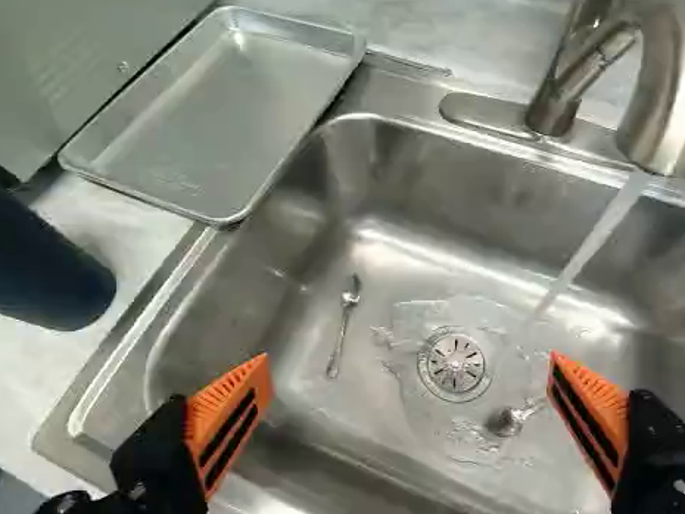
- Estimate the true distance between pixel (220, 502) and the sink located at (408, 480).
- 25.9 cm.
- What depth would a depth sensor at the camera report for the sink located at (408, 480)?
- 43.5 cm.
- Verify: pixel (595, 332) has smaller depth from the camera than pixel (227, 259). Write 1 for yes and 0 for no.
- 0
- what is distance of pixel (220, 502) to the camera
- 27.9 cm.
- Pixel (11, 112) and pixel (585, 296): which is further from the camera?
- Pixel (585, 296).
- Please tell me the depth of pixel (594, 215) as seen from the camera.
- 40.1 cm.
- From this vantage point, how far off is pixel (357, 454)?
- 46.2 cm.
